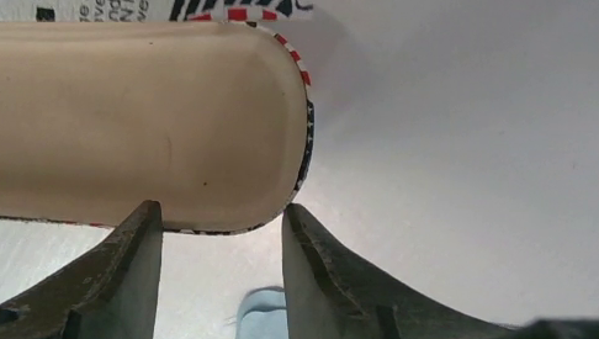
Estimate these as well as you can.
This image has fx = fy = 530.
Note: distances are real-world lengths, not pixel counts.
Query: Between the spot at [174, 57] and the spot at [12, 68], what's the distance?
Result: ~4.6 centimeters
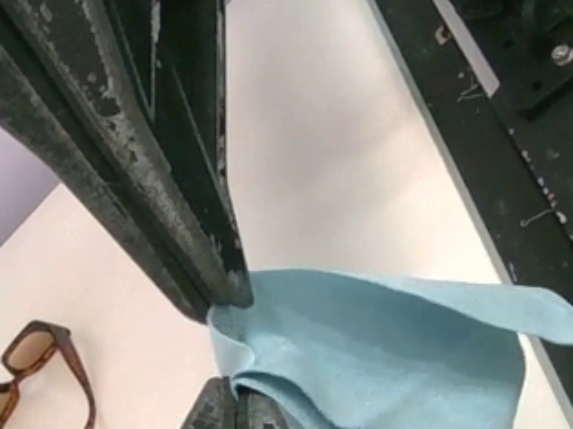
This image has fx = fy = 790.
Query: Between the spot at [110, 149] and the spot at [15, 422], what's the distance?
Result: ~64.0 centimeters
